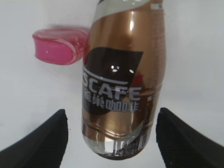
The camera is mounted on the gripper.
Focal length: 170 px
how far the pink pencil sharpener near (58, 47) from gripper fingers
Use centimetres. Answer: 5.8 centimetres
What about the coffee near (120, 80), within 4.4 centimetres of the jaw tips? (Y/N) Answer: Y
